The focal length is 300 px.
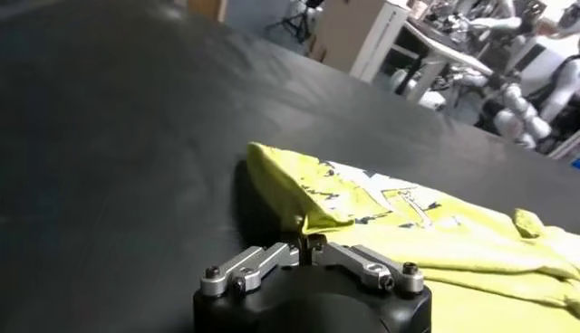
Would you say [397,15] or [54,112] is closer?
[54,112]

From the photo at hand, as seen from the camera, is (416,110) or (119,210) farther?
(416,110)

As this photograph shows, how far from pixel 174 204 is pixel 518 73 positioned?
7.205 feet

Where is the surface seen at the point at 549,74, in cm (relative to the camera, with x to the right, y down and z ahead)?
(152.7, -54.8, 174.0)

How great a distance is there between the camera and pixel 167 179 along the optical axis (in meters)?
0.245

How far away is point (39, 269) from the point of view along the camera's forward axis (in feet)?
0.546

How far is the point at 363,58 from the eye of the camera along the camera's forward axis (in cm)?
123.8

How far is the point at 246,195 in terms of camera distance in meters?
0.267

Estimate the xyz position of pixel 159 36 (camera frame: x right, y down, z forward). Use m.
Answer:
(-0.182, -0.183, 0.413)

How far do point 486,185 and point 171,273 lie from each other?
496 millimetres

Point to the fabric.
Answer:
(399, 226)

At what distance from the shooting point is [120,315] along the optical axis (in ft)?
0.542

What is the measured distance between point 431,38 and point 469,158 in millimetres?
1199

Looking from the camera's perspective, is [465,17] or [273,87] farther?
[465,17]

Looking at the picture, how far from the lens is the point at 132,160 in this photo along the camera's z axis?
245 mm

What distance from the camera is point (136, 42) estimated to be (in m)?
0.379

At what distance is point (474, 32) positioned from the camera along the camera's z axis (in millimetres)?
2576

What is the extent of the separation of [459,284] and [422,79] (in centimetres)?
155.9
